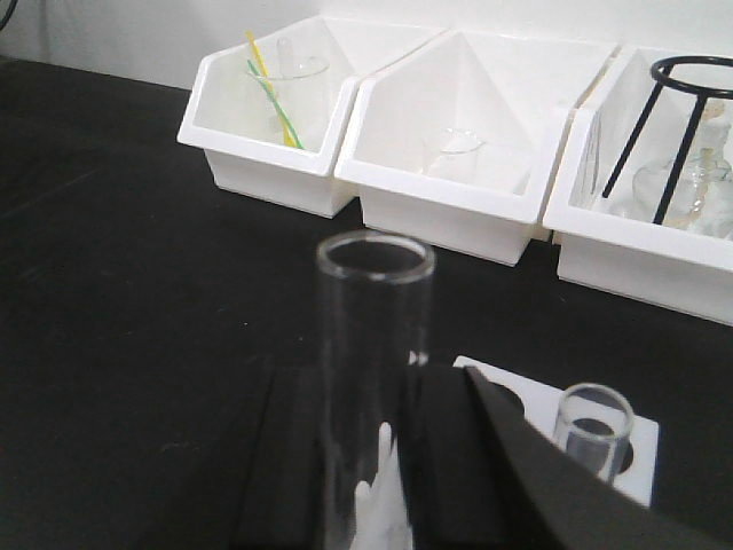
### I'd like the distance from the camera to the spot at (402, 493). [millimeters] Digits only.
100

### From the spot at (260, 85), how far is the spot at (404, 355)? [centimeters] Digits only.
48.3

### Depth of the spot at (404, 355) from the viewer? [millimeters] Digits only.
94

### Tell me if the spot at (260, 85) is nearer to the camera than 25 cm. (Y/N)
N.

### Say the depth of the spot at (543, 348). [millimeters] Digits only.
349

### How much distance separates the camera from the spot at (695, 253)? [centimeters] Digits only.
32.7

